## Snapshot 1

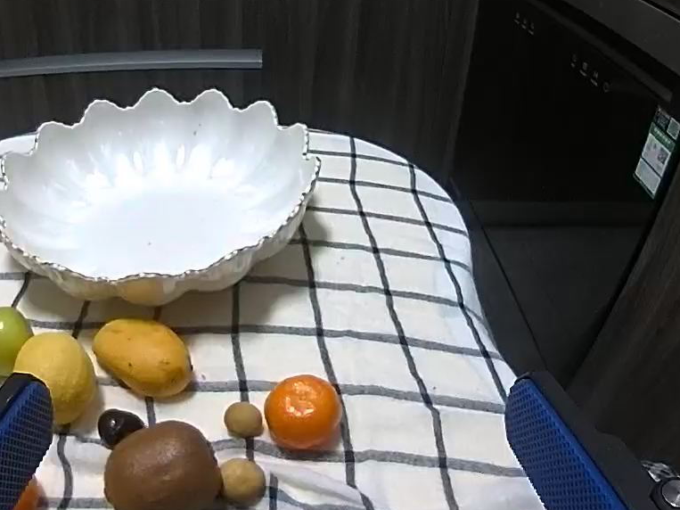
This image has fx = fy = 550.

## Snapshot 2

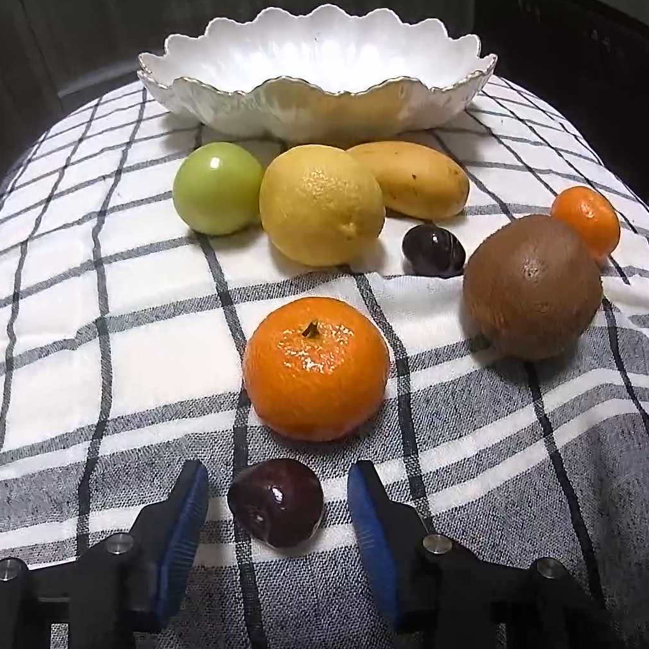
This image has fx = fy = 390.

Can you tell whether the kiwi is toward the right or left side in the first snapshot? Left.
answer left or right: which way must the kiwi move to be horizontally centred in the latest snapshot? Left.
